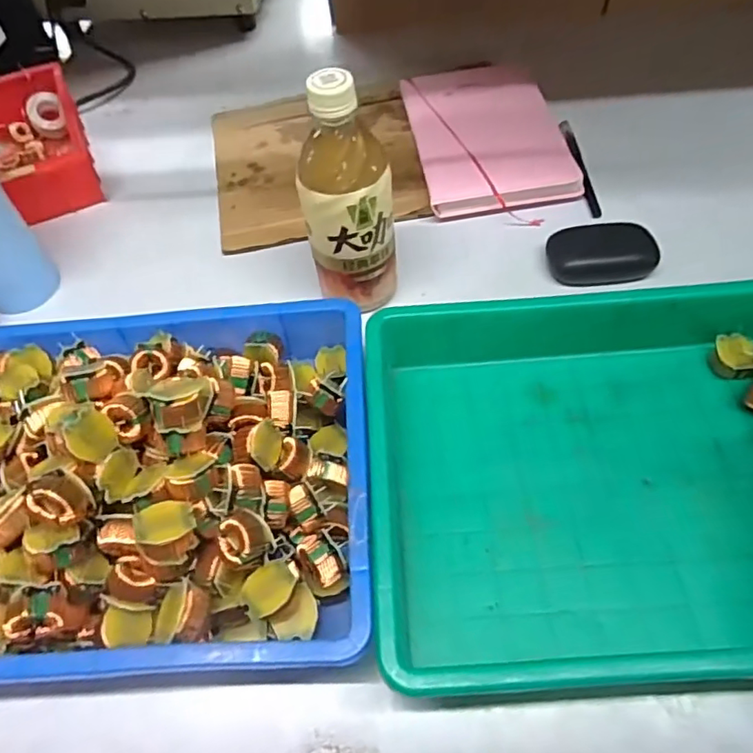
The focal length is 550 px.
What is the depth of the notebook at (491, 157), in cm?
56.9
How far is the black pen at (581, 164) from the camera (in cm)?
55.3
